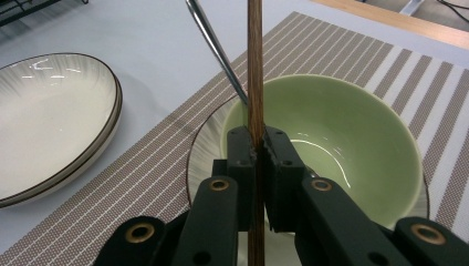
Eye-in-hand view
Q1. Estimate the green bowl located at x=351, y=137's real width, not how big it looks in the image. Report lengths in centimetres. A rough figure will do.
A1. ~7 centimeters.

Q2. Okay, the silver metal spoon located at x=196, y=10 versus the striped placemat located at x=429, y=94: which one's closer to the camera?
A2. The silver metal spoon.

